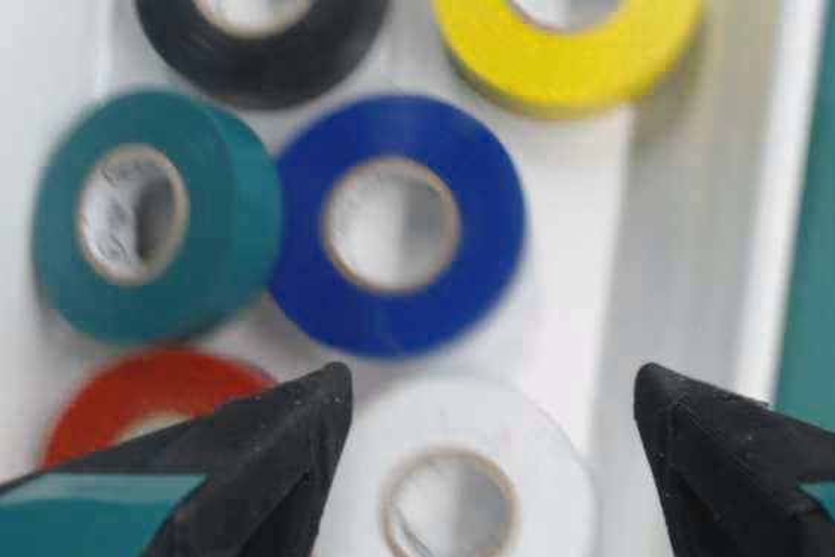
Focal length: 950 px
> What's the distance from my viewpoint to the teal tape roll at column 137, row 259? Give it in mm.
271 mm.
> How broad is the blue roll at column 351, row 315? Give it in mm.
65 mm.
> I want to know how far the black tape roll at column 275, row 70 is from the camera. Give it in mm.
265 mm.
> Please report the distance between the lens and the blue roll at column 351, row 315. Give it in mm.
258 mm.
